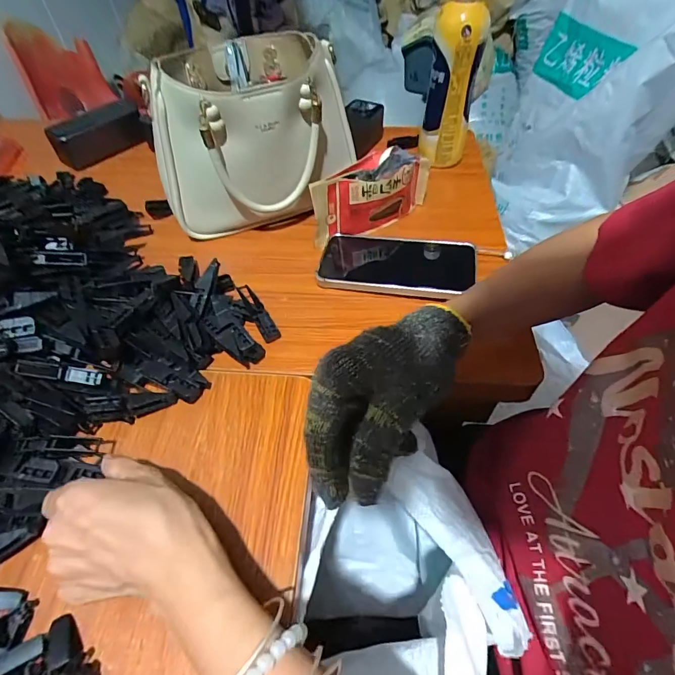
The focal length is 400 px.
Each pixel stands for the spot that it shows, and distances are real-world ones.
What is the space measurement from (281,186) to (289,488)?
0.330 m

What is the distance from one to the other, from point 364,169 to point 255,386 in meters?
0.266

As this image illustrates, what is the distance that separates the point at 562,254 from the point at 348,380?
8.04 inches

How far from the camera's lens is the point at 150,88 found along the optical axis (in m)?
0.384

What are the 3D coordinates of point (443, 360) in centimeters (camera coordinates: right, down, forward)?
(6.7, 1.5, 25.6)

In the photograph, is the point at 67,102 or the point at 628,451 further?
the point at 67,102

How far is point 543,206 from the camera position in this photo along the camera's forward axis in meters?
0.944

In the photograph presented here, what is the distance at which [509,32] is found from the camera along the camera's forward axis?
1431 millimetres

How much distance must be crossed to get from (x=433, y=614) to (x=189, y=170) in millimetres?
471

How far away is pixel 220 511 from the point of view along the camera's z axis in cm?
29.6

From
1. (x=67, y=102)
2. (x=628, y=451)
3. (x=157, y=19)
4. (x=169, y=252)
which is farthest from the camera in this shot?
(x=157, y=19)

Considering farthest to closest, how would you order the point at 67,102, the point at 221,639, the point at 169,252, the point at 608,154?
the point at 67,102
the point at 608,154
the point at 169,252
the point at 221,639

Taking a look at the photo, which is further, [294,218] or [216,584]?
[294,218]

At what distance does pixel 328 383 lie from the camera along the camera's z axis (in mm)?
246

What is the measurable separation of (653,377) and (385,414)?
151 millimetres

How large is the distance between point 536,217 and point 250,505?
0.941m

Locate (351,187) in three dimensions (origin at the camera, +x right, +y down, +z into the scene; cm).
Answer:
(1.6, -16.3, 44.1)

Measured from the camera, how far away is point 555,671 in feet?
0.852

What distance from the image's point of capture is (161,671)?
0.793ft

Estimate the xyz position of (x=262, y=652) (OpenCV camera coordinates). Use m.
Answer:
(-0.037, 0.154, 0.198)

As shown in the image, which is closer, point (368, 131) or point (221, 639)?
point (221, 639)

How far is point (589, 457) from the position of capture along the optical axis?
269 mm

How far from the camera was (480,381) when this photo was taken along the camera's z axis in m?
0.364
